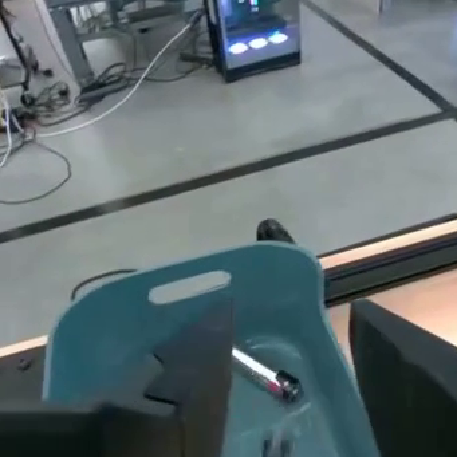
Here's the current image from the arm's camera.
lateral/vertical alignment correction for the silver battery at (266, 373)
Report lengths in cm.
0.5 left / 10.8 down
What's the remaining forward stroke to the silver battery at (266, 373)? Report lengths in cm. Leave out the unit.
12.6
